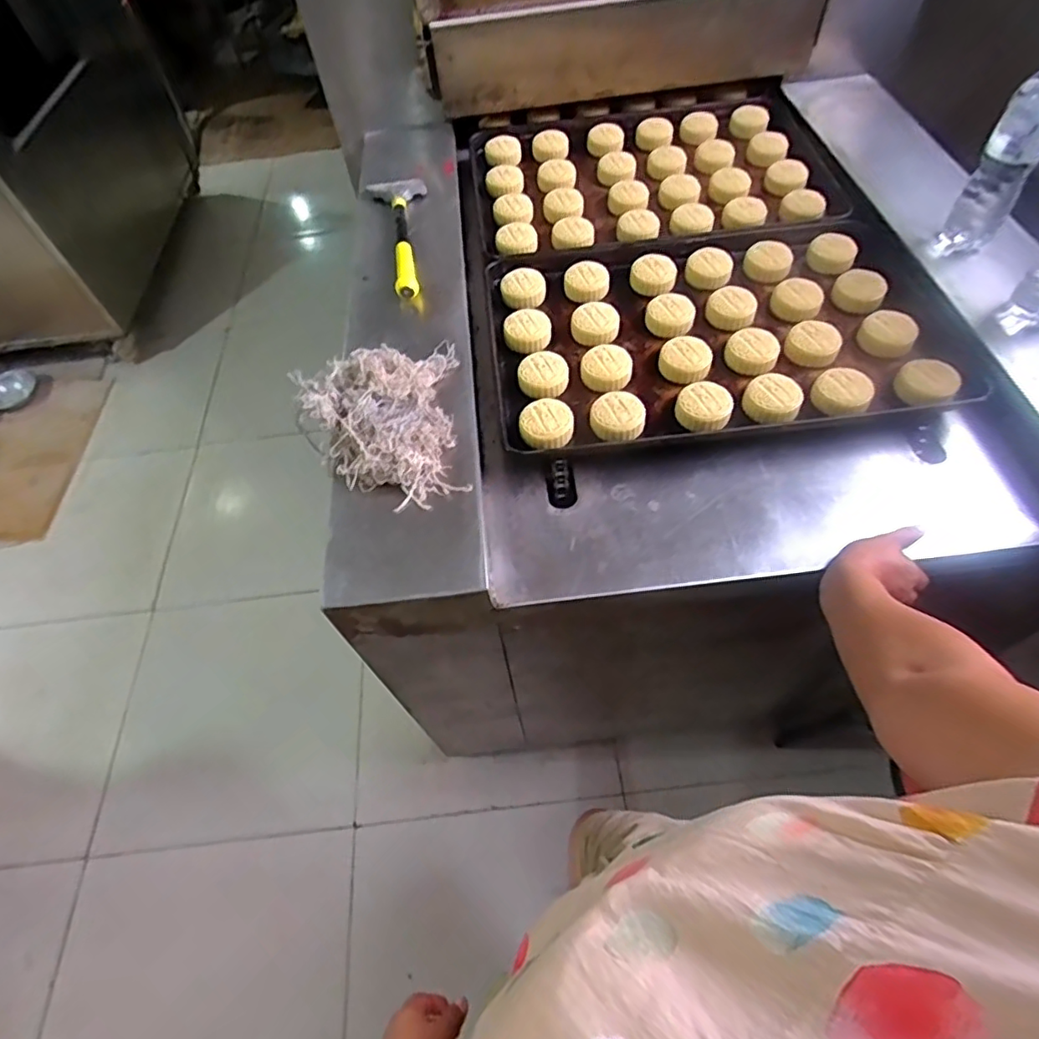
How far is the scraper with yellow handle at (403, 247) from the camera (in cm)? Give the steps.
Opposite edges: (378, 183), (414, 300)
Physical span ≈ 19.4 cm
Span in the image = √((414 - 378)² + (300 - 183)²) = 122 px
Focal length ≈ 580 px
Distance = focal length · physical span / span in the image = 580 · 19.4 / 122 = 92.2 cm
